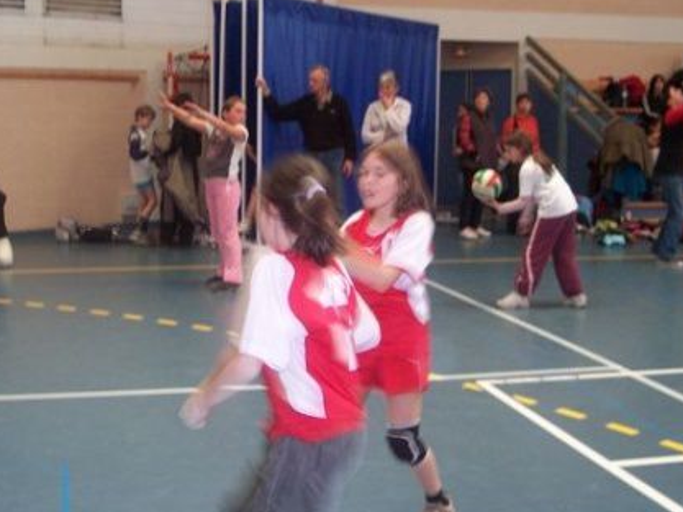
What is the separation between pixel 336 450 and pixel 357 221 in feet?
4.54

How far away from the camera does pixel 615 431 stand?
569cm

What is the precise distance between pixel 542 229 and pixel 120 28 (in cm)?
733

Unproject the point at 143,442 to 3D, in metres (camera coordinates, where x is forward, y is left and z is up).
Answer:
(5.39, 0.96, -0.90)

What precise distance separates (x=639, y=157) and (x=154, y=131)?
20.0 feet

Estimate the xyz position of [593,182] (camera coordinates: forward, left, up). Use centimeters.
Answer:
(1487, -336, 98)

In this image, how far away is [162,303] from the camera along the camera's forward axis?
9018 millimetres

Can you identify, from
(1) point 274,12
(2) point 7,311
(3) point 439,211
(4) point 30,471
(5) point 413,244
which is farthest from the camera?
(3) point 439,211

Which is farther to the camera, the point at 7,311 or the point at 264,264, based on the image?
the point at 7,311

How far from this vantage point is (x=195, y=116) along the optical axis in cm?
962

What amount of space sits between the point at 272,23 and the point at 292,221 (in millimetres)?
9501

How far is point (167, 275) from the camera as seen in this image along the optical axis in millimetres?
10504

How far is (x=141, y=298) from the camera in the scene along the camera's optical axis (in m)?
9.26

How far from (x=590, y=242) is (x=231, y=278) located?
5.39m

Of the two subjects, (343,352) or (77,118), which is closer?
(343,352)

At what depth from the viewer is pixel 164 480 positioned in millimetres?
4882

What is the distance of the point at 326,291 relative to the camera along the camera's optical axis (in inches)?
117

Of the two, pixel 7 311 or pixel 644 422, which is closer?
pixel 644 422

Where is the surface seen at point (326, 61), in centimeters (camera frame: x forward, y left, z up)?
(1316, 17, 231)

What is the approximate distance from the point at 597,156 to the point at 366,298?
1155 centimetres

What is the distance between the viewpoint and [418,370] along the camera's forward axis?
408 cm

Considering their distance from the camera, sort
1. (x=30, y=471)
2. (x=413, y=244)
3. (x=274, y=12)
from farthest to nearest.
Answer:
1. (x=274, y=12)
2. (x=30, y=471)
3. (x=413, y=244)

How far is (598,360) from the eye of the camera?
284 inches
